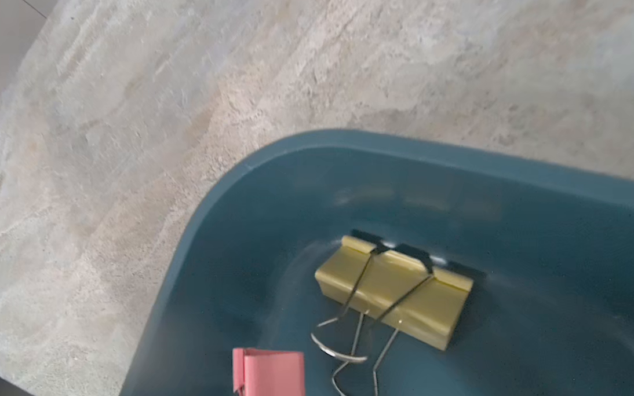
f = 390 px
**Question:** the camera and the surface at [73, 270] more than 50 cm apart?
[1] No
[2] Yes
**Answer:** [1]

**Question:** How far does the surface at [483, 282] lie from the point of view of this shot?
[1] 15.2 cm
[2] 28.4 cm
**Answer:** [1]

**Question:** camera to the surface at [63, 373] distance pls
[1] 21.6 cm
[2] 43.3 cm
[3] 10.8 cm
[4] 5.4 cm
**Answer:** [1]

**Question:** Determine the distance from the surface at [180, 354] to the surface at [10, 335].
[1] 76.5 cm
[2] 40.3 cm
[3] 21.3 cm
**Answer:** [3]

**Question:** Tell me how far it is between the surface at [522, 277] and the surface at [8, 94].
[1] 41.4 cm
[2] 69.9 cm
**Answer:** [1]

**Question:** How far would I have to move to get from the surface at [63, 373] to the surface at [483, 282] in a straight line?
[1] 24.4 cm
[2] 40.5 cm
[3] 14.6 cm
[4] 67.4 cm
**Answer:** [1]

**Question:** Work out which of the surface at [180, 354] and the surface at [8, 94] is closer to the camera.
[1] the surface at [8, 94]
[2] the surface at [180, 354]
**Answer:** [2]

